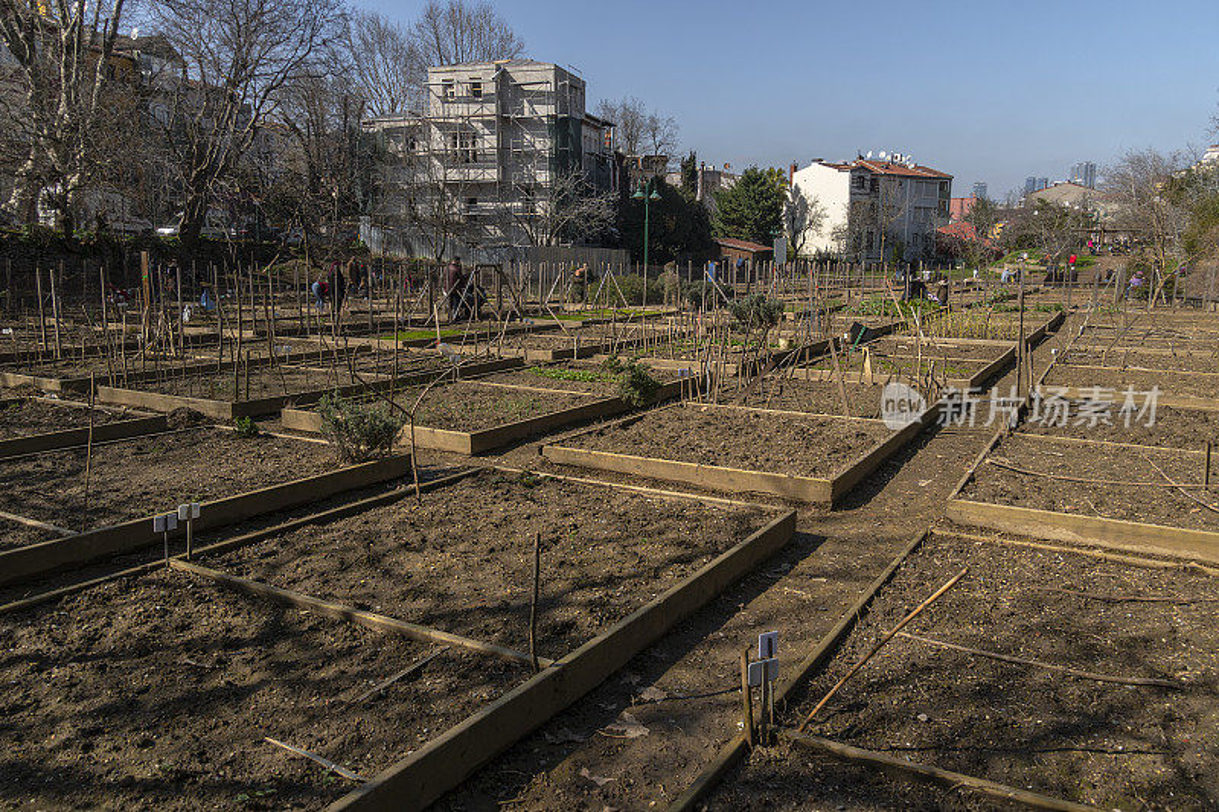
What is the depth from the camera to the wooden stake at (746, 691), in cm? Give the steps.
Edges: (743, 650), (750, 747)
True span across the line of sight ≈ 35.2 cm
Span in pixels = √((750 − 743)² + (747 − 650)²) = 97 px
Focal length ≈ 840 px
Distance from the camera = focal length × true span / span in pixels = 840 × 35.2 / 97 = 304.8 cm
